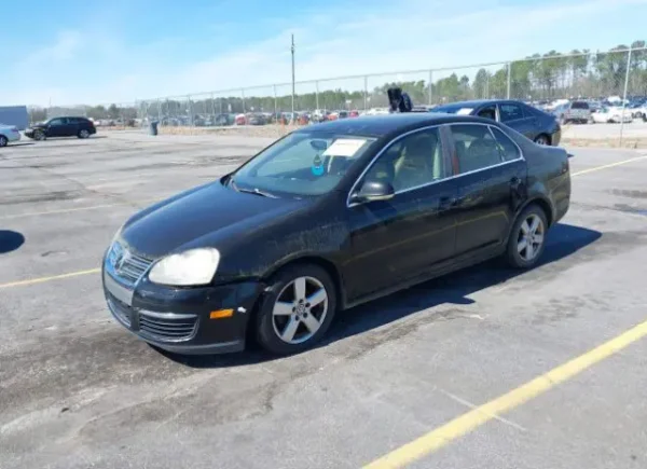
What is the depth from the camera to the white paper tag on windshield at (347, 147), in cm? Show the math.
Edges: (321, 154), (366, 139)
Real size across the view ~ 37.5 cm
Size in the image = sqrt((366 - 321)**2 + (154 - 139)**2) = 47 px
Focal length ~ 560 px
Depth = focal length * real size / size in the image = 560 * 37.5 / 47 = 446.8 cm
